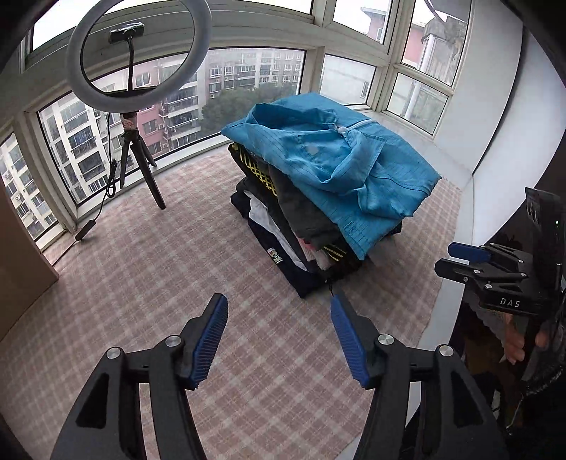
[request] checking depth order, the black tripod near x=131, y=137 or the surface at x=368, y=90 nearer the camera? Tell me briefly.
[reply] The black tripod near x=131, y=137 is closer to the camera.
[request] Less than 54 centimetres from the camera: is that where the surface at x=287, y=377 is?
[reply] Yes
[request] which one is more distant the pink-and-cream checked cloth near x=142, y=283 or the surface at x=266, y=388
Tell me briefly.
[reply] The more distant is the pink-and-cream checked cloth near x=142, y=283.
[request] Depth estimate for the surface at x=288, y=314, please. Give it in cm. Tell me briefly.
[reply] It's 33.0 centimetres away.
